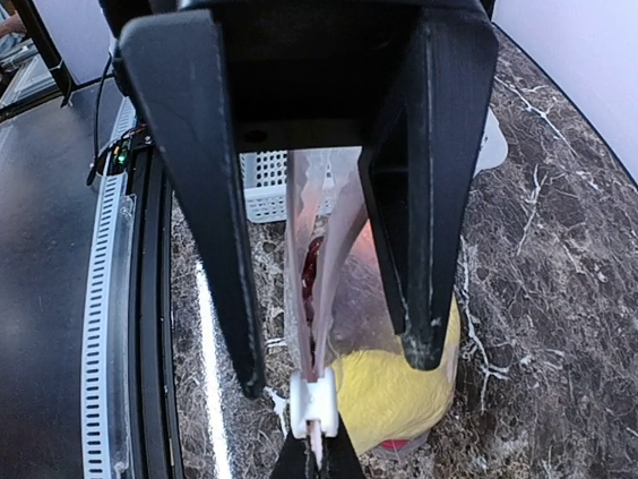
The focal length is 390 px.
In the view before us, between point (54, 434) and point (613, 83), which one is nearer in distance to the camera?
point (54, 434)

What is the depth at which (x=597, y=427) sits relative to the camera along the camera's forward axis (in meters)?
0.314

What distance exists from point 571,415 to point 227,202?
0.436 metres

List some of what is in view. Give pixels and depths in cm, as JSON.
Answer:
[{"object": "slider", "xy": [313, 401], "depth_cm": 8.0}, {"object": "yellow fruit", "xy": [417, 391], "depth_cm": 23.5}]

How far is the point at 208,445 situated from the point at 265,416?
2.69 inches

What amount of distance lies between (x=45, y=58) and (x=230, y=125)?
893mm

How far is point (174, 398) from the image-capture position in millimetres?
377

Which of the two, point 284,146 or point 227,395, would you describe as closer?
point 284,146

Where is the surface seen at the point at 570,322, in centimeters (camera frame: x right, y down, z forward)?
(29.5, 9.9, 38.3)

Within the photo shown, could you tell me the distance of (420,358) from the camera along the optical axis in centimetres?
8.4

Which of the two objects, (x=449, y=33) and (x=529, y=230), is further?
(x=529, y=230)

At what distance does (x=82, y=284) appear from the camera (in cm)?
45.8

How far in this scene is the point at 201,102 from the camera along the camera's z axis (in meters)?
0.065

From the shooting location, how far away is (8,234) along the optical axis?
1.697ft

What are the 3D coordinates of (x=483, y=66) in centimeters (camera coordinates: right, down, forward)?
(3.5, -3.7, 7.2)

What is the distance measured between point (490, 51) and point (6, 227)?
29.24 inches

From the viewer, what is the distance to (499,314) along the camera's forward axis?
0.400 meters

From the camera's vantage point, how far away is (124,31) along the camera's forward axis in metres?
0.061
